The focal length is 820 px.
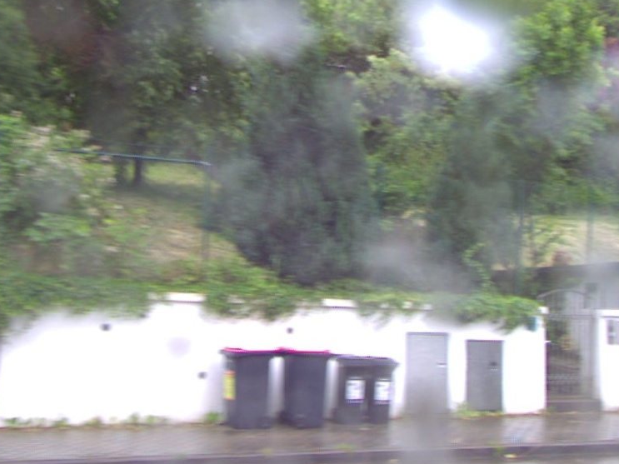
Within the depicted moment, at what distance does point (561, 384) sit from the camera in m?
14.9

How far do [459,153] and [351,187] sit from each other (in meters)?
2.10

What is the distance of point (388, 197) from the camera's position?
1673cm

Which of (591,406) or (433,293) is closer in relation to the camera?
(433,293)

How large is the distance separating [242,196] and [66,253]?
2.73 metres

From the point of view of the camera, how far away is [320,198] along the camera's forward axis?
12436 mm

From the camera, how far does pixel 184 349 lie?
36.0ft

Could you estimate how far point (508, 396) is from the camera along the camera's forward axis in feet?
43.9

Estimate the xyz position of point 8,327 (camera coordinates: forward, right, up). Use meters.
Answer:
(9.94, -3.78, -1.14)

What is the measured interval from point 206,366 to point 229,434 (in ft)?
4.37

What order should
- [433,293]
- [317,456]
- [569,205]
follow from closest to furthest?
[317,456], [433,293], [569,205]

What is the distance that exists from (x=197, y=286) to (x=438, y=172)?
182 inches

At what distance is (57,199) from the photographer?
10.8m

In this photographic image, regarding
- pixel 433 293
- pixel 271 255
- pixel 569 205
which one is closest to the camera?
pixel 271 255

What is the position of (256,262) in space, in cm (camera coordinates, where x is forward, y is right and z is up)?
(1209, -81, -45)

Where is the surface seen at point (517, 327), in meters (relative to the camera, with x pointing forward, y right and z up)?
(13.62, 3.35, -1.52)

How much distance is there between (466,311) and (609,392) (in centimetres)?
331

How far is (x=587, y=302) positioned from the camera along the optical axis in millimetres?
14481

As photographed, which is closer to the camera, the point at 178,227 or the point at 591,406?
the point at 591,406

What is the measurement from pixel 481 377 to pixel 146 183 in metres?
15.1

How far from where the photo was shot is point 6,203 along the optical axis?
33.8 feet

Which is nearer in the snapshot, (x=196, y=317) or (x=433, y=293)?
(x=196, y=317)

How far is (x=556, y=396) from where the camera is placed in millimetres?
13811
